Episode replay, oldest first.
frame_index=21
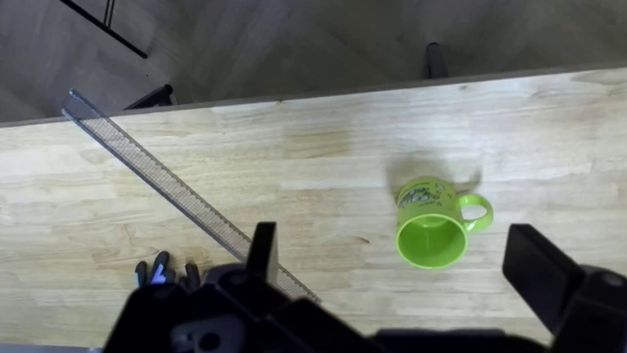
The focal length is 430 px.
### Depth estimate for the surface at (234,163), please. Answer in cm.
63.1

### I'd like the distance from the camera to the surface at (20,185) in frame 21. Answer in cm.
73.1

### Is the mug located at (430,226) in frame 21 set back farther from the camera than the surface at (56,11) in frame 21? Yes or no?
No

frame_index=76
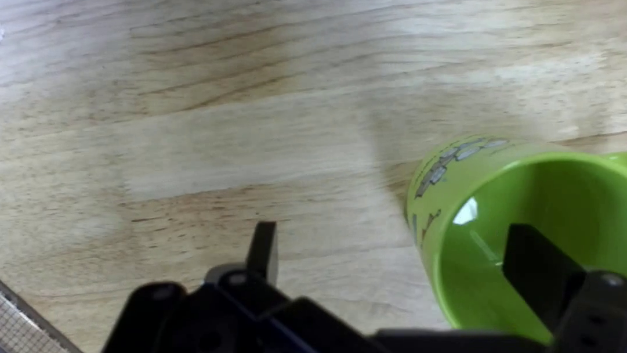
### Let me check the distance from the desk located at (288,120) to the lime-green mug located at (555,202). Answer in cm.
15.1

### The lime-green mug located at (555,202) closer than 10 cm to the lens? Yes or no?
No

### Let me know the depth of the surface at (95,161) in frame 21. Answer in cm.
67.6

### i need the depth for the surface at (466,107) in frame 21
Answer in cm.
52.9

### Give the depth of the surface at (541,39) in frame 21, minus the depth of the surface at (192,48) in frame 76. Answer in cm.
86.8

